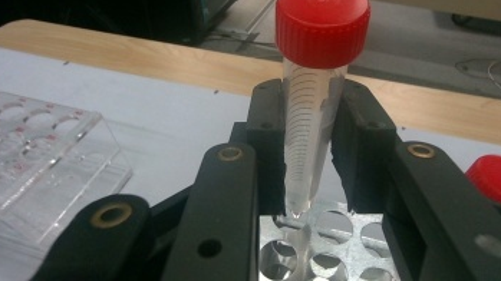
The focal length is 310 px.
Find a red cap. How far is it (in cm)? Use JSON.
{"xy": [322, 7], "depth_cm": 6.1}
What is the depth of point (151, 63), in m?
0.421
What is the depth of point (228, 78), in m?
0.402
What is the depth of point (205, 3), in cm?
158.8
